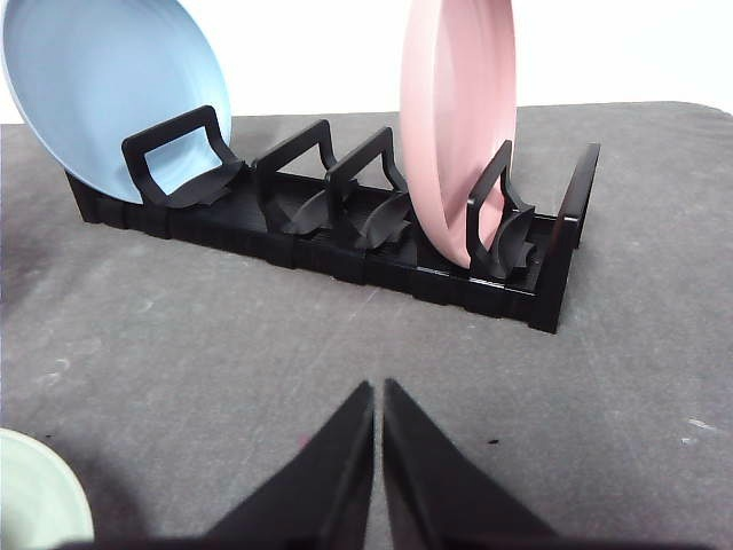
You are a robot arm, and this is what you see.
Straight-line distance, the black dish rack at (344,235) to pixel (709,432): twenty-four centimetres.
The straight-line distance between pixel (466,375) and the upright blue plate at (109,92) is thirty-seven centimetres.
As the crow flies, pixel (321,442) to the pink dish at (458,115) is thirty-two centimetres.
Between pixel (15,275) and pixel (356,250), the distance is twenty-six centimetres.
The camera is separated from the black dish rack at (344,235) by thirty-six centimetres.
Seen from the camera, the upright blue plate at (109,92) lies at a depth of forty-three centimetres.
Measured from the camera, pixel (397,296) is thirty-five centimetres away.
